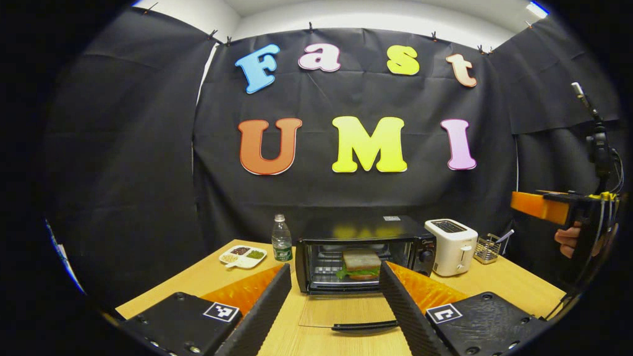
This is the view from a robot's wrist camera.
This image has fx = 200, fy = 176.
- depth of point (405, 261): 0.405 meters
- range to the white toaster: 0.397 meters
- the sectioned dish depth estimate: 0.591 meters
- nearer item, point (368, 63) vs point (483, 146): point (483, 146)
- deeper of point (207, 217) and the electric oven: point (207, 217)
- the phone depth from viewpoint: not in view
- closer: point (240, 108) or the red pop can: not visible
